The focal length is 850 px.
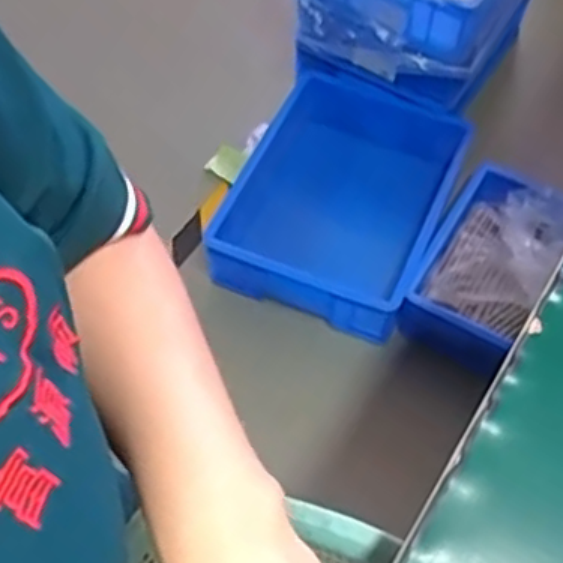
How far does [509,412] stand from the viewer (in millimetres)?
395

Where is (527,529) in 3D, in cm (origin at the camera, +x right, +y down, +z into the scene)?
(11.0, 11.1, 36.8)

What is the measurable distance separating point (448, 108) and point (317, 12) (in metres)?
0.251

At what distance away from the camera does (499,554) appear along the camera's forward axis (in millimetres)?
359

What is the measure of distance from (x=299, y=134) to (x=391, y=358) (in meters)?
0.425

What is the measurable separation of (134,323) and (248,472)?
7.8cm

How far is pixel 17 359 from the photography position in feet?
0.789

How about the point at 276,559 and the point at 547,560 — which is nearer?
the point at 276,559

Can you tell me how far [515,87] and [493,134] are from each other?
12.1cm

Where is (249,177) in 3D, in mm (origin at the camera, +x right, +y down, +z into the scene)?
(-53, -179, 1492)

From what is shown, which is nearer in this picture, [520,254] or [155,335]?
[155,335]

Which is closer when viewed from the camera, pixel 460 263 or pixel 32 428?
pixel 32 428

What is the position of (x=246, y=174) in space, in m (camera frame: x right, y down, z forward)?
(-0.058, -0.183, 1.482)

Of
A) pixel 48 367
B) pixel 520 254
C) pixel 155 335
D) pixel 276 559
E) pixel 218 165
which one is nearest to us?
pixel 48 367

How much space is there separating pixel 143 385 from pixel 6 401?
99mm

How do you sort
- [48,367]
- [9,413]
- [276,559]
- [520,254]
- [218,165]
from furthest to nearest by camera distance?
1. [218,165]
2. [520,254]
3. [276,559]
4. [48,367]
5. [9,413]

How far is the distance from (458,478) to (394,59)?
0.999 meters

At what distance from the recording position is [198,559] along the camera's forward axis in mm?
288

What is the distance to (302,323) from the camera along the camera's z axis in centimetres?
136.5

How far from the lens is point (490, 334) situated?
1145mm

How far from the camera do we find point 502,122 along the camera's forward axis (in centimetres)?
196.5

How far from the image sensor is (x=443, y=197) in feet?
4.258

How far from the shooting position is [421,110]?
1348mm
